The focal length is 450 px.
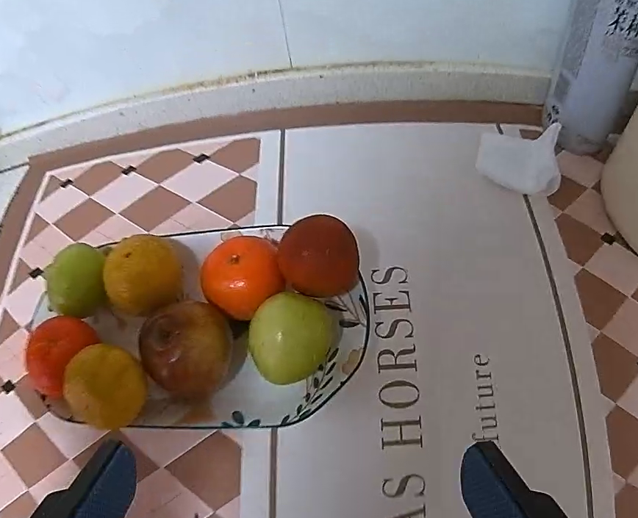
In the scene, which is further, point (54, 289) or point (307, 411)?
point (54, 289)

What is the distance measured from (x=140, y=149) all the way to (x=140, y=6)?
6.39 inches

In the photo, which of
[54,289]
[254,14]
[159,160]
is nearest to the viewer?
[54,289]

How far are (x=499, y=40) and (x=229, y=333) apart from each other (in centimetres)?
38.6

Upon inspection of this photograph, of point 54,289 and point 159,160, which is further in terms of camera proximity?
point 159,160

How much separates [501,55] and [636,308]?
0.282 meters

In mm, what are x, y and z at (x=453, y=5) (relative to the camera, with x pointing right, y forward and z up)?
(128, 374, 246)

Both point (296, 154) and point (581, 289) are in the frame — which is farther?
point (296, 154)

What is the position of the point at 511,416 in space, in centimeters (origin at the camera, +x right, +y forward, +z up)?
(13.6, 28.2, -10.6)

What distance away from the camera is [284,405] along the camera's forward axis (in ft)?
0.933

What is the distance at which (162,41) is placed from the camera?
15.67 inches

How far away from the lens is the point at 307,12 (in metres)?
0.385

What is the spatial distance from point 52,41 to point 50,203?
0.592ft

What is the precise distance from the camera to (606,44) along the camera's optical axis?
0.305m

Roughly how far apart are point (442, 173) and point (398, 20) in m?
0.157

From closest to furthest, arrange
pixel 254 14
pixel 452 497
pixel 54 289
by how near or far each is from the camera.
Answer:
pixel 452 497 → pixel 54 289 → pixel 254 14

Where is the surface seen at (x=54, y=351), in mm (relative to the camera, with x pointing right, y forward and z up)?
(-186, 276, -60)

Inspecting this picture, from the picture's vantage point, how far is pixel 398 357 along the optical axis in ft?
1.031

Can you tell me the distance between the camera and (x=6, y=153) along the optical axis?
0.469 meters

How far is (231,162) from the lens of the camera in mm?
435

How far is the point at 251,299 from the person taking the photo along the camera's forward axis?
11.81 inches

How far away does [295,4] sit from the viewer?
37.6 cm

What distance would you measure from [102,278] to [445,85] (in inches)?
14.96
